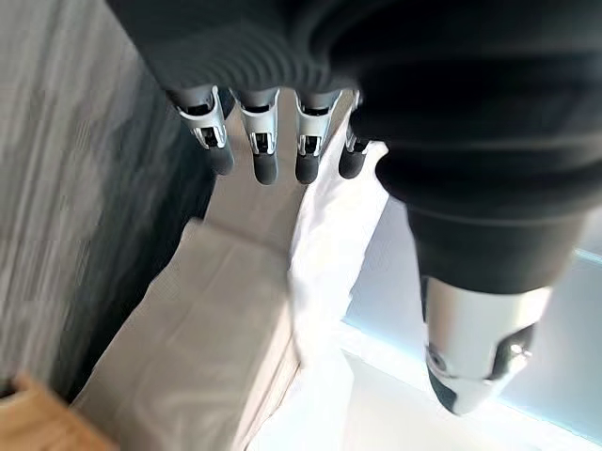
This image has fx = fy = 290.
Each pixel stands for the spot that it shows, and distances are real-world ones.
The straight-line distance between the point at x=488, y=318 and the point at x=584, y=381 is 176.7cm.
Of the point at x=43, y=208 and the point at x=488, y=318, nearest the camera position is the point at x=488, y=318.
The picture puts the point at x=584, y=381 at a depth of 126.8cm.
The depth of the point at x=564, y=386 is 129.2cm.
For the point at x=467, y=370 versus the point at x=16, y=29, closer to the camera is the point at x=467, y=370.
In camera coordinates, the point at x=182, y=97 has a depth of 10.2cm.
